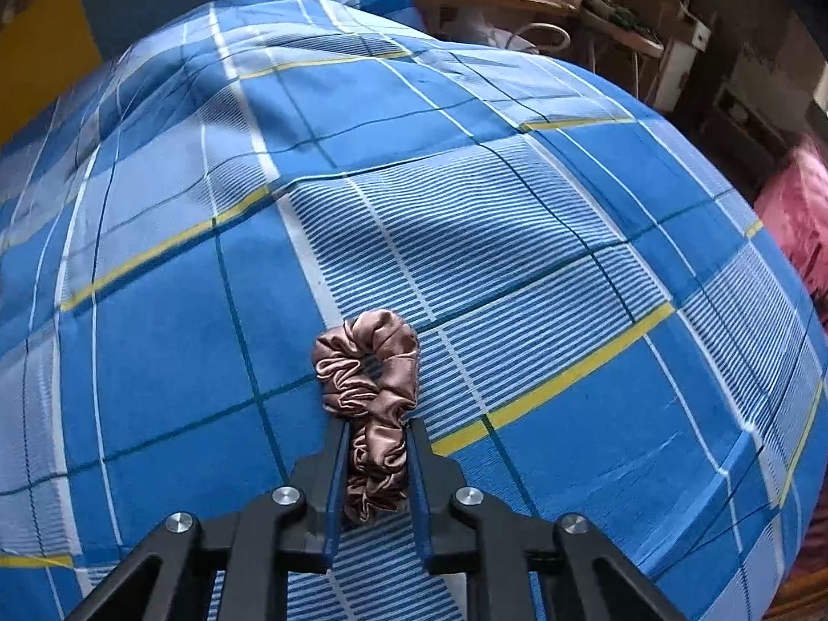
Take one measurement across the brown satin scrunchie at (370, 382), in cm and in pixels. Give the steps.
Physical size ≈ 7.0 cm
Edges: (357, 316), (399, 505)
Size in pixels = √((399 − 357)² + (505 − 316)²) = 194 px
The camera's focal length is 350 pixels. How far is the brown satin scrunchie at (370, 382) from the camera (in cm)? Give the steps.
Distance = focal length × physical size / size in pixels = 350 × 7.0 / 194 = 12.6 cm
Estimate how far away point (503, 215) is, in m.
0.17
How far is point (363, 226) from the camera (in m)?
0.17
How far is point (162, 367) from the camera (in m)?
0.14
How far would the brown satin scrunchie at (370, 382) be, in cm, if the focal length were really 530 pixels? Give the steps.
Distance = focal length × physical size / size in pixels = 530 × 7.0 / 194 = 19.1 cm
